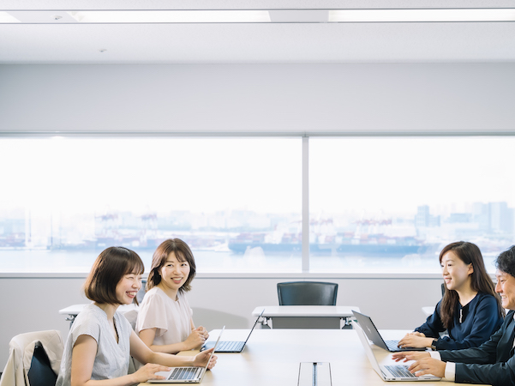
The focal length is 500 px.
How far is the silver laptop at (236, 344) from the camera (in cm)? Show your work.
Endpoints: (200, 350), (258, 320)
Actual size ≈ 36.1 cm
Size in the image = √((258 − 200)² + (350 − 320)²) = 65 px
Depth = focal length × actual size ÷ size in the image = 500 × 36.1 ÷ 65 = 277.7 cm
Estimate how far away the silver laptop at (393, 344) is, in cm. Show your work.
Endpoints: (352, 311), (423, 350)
Actual size ≈ 43.2 cm
Size in the image = √((423 − 352)² + (350 − 311)²) = 81 px
Depth = focal length × actual size ÷ size in the image = 500 × 43.2 ÷ 81 = 266.7 cm
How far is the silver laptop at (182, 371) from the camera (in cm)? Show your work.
Endpoints: (148, 381), (224, 328)
Actual size ≈ 41.6 cm
Size in the image = √((224 − 148)² + (381 − 328)²) = 93 px
Depth = focal length × actual size ÷ size in the image = 500 × 41.6 ÷ 93 = 223.7 cm
